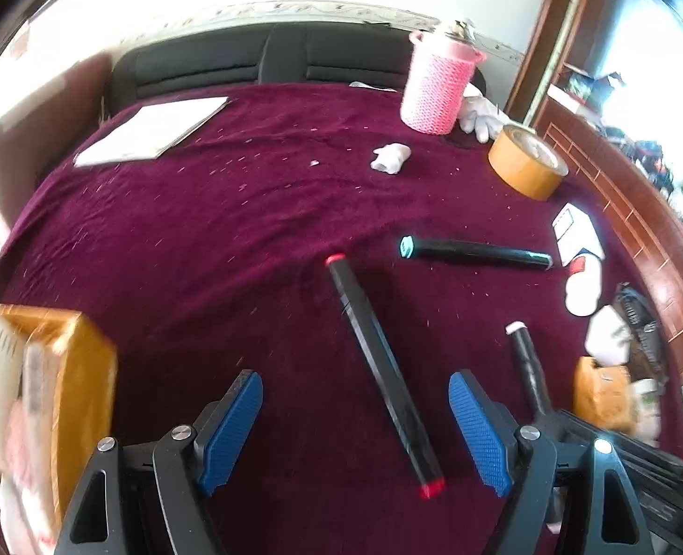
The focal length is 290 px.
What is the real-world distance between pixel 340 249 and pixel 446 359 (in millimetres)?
100

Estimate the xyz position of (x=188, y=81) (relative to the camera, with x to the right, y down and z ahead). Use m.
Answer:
(-0.678, -0.878, 0.910)

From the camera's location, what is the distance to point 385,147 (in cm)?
29.7

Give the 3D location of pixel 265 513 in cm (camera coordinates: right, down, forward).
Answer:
(-3.7, 10.8, 9.6)

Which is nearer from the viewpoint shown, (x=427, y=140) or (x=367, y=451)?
(x=367, y=451)

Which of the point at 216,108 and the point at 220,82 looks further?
the point at 220,82

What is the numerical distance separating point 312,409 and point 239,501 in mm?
62

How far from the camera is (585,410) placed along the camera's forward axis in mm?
126

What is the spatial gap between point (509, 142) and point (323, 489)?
15.06 inches

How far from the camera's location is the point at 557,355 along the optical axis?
0.16 m

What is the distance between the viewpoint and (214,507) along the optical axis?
93 mm

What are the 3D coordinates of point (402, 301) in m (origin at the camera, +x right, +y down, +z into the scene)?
(0.038, 0.015, 0.177)

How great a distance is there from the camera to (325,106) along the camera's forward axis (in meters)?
0.36

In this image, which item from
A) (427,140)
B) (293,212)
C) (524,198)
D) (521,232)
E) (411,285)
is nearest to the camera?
(411,285)

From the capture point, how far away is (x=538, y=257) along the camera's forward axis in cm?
20.7

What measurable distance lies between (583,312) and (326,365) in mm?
216

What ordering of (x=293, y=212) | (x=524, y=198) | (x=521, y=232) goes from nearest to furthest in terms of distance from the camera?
(x=293, y=212), (x=521, y=232), (x=524, y=198)

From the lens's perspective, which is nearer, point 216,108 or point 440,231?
point 440,231

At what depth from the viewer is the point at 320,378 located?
142 mm

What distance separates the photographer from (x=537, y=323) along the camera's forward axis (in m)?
0.18

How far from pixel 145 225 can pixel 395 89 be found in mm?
1257

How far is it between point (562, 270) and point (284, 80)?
1.21m

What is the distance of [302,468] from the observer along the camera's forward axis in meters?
0.11
